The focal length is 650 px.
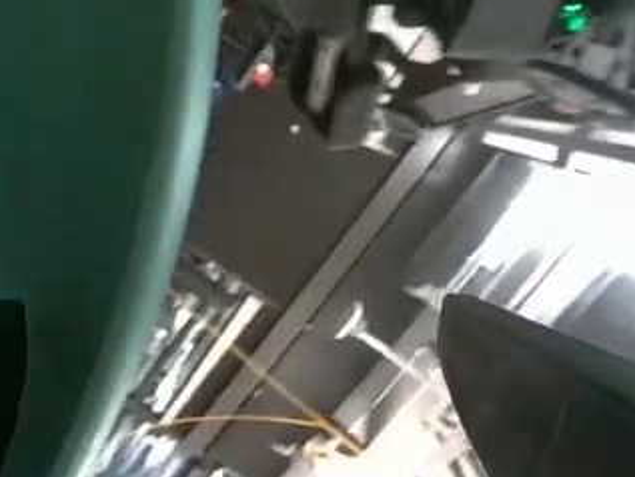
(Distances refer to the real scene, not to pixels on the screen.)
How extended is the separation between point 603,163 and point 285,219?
1.823 meters

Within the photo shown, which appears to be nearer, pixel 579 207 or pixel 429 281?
pixel 579 207

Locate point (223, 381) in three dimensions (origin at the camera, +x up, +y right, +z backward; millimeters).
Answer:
(-899, -601, -4117)

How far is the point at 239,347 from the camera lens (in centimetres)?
411.5

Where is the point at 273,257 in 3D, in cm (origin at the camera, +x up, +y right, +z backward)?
(-11.5, -28.7, -411.1)

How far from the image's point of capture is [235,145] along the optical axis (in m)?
4.024

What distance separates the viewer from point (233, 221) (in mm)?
4062

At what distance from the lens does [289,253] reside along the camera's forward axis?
4121 mm

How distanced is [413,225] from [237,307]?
1192 millimetres

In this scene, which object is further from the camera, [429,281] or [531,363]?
[429,281]

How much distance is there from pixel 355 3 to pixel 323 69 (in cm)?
4.9

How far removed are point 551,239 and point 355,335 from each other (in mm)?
1298

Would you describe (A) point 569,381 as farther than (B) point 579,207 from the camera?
No

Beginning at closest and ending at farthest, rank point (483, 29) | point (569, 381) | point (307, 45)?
point (569, 381), point (483, 29), point (307, 45)

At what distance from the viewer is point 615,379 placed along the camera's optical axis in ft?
0.275

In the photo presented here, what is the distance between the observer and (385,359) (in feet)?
13.799

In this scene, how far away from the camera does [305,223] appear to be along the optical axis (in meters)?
4.122

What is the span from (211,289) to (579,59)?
383.8 cm

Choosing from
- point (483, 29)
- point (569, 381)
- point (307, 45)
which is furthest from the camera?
point (307, 45)

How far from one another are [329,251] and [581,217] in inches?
55.37

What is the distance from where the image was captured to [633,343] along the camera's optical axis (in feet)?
8.039

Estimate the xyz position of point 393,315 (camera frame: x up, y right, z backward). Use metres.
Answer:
(-0.468, 0.442, -4.204)

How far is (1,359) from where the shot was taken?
8.8cm
